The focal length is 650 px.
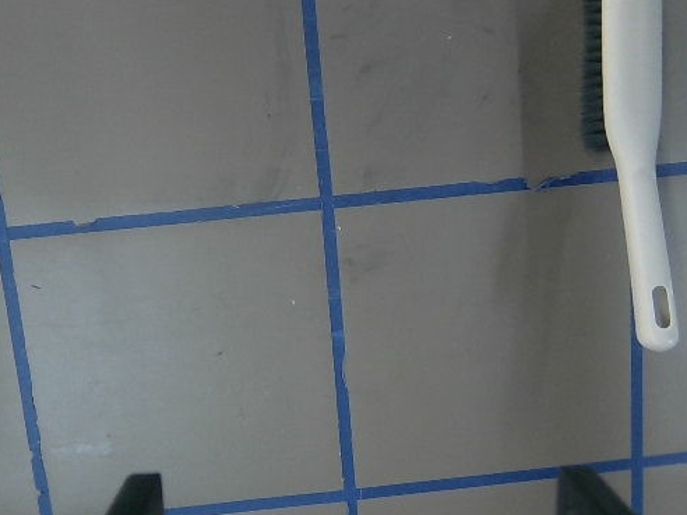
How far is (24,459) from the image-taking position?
0.50 metres

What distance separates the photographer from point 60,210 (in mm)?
471

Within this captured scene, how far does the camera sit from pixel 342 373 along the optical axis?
51.2cm

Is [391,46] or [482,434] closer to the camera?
[391,46]

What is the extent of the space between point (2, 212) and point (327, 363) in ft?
0.89

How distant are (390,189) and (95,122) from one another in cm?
22.3

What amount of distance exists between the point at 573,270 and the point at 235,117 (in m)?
0.28

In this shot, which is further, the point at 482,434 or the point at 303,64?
the point at 482,434

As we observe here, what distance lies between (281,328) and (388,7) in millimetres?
253

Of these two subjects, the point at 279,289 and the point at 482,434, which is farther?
the point at 482,434

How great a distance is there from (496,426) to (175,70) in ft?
1.22

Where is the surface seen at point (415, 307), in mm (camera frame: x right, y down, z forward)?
(56, 39, 508)

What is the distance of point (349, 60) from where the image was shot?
18.51 inches

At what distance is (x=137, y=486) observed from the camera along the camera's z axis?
0.14 metres

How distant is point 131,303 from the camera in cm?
48.8

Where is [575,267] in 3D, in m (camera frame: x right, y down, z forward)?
(0.181, 0.008, 0.512)

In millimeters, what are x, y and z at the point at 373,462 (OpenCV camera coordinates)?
(24, 166, 527)

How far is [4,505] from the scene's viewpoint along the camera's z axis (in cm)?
50.8

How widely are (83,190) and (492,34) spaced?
32.3cm

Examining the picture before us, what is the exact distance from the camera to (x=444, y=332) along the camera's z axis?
513 millimetres

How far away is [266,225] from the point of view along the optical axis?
1.596 feet
